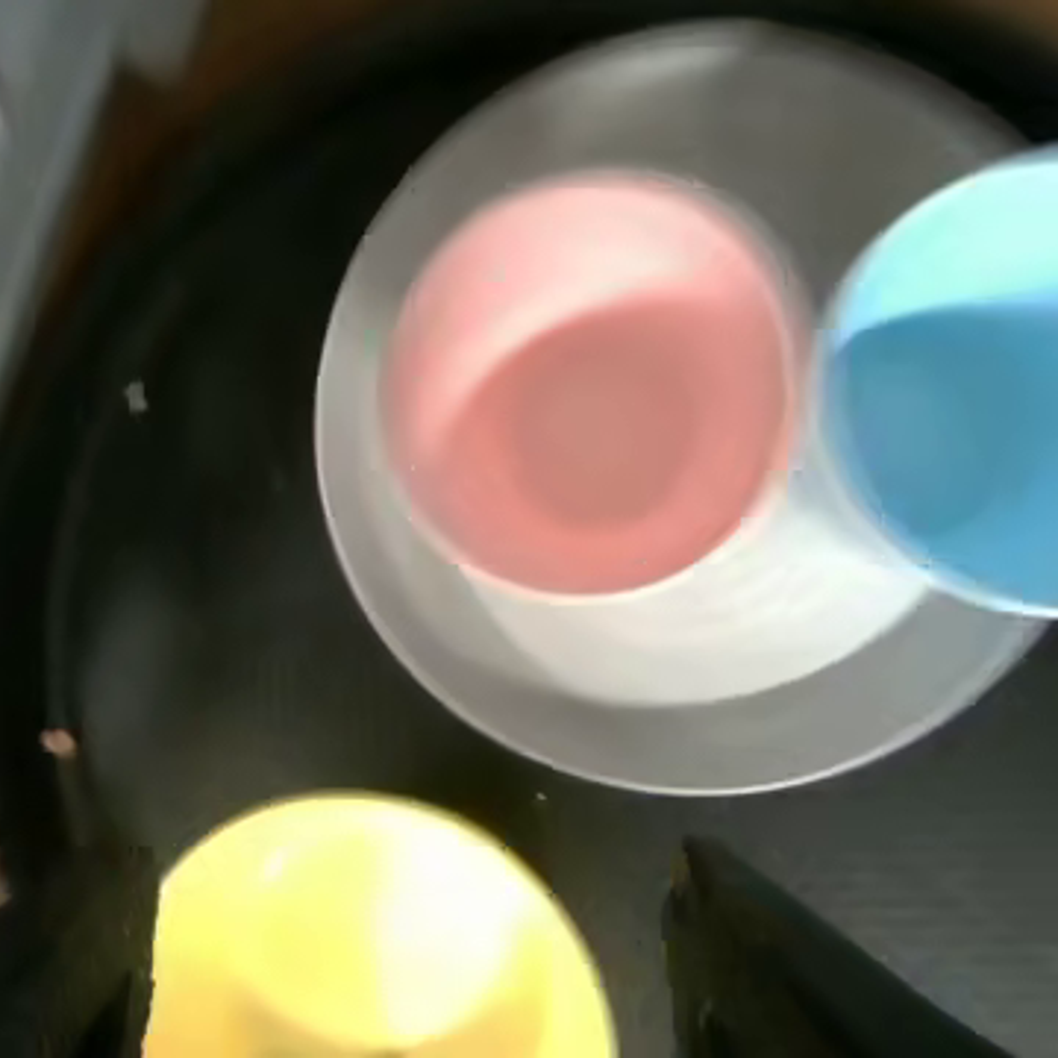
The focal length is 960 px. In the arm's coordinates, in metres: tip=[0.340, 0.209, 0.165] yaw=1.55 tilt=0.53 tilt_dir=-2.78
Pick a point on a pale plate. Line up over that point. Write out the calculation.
Pale plate: pixel (648, 721)
Spot straight below the gripper: (536, 696)
Gap right in the image ≈ 0.028 m
Gap up in the image ≈ -0.006 m
Image right, in the arm's axes = (cos(yaw), sin(yaw)) = (cos(1.55), sin(1.55)) = (0.021, 1.000)
Image up, in the arm's axes = (-sin(yaw), cos(yaw)) = (-1.000, 0.021)
Move = gap right × image right + gap up × image up = 0.028 × (0.021, 1.000) + (-0.006) × (-1.000, 0.021) = (0.007, 0.028) m
Target = tip + move = (0.340, 0.209) + (0.007, 0.028) = (0.347, 0.237) m
Length of the move = √(0.007² + 0.028²) = 0.029 m
Lined up before moving (within 0.02 m)? 0.029 ≥ 0.02, so no
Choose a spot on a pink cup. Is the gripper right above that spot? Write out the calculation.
Pink cup: pixel (586, 389)
Spot straight below the gripper: (536, 696)
Gap right in the image ≈ 0.013 m
Gap up in the image ≈ 0.080 m
Image right, in the arm's axes = (cos(yaw), sin(yaw)) = (cos(1.55), sin(1.55)) = (0.021, 1.000)
Image up, in the arm's axes = (-sin(yaw), cos(yaw)) = (-1.000, 0.021)
Move = gap right × image right + gap up × image up = 0.013 × (0.021, 1.000) + 0.080 × (-1.000, 0.021) = (-0.080, 0.015) m
Target = tip + move = (0.340, 0.209) + (-0.080, 0.015) = (0.260, 0.224) m
Length of the move = √((-0.080)² + 0.015²) = 0.081 m
Lined up (within 0.02 m)? 0.081 ≥ 0.02, so no
